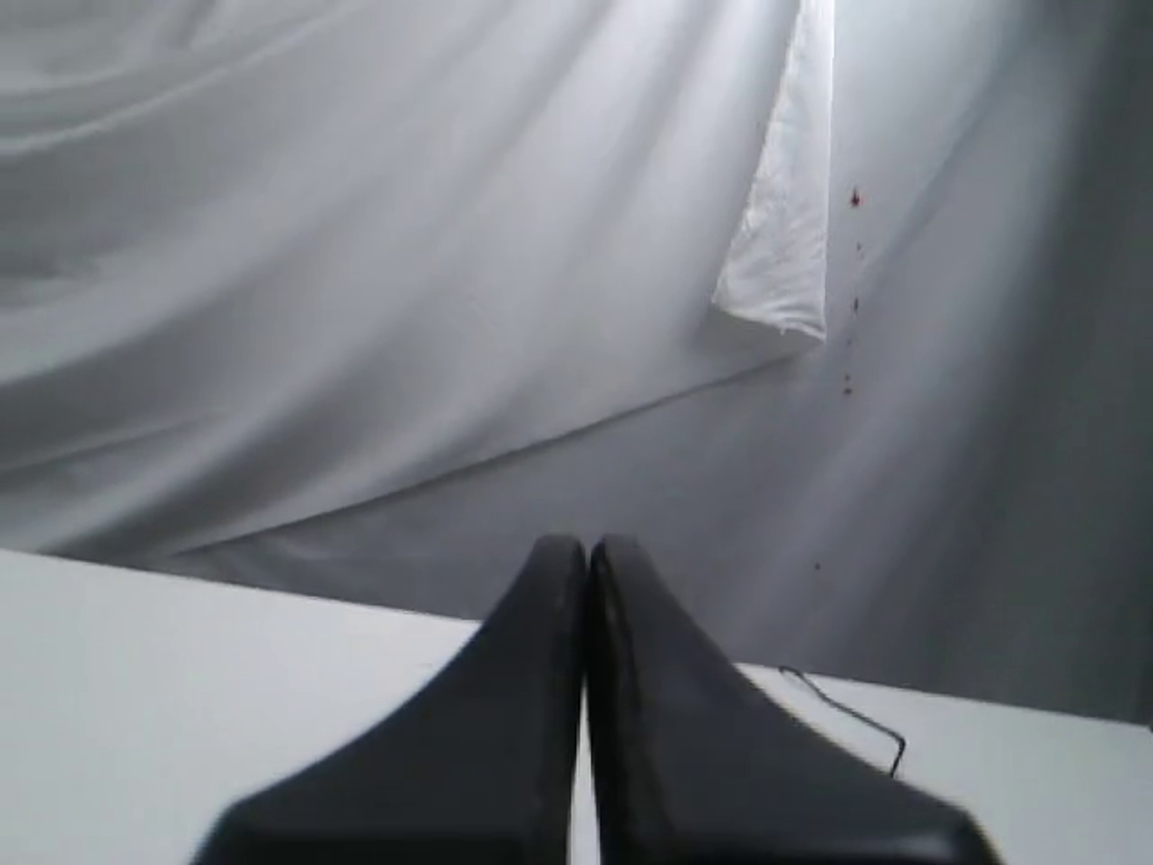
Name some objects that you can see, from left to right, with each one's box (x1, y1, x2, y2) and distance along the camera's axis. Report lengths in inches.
1. white cloth: [0, 0, 811, 551]; 50.6 in
2. white cloth: [713, 0, 834, 342]; 46.0 in

